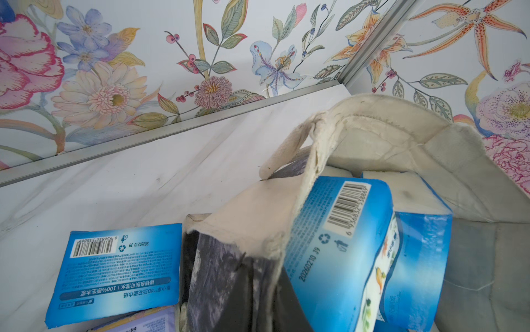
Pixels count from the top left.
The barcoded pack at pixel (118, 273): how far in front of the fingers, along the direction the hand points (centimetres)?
8.2 centimetres
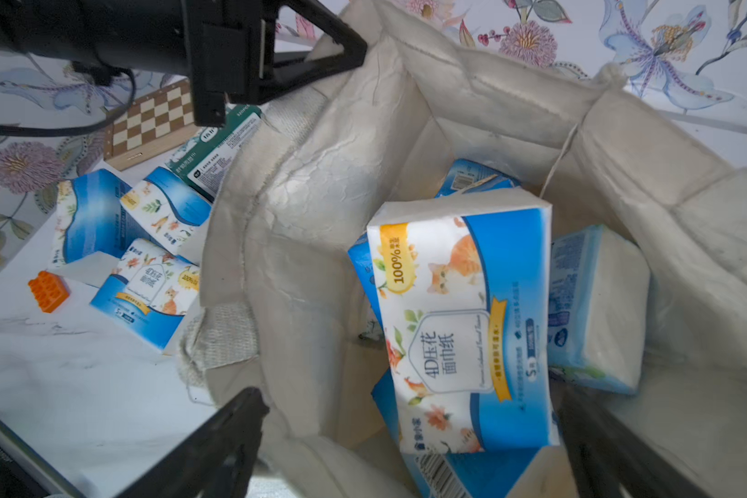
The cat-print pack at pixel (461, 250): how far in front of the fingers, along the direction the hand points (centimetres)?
6.7 centimetres
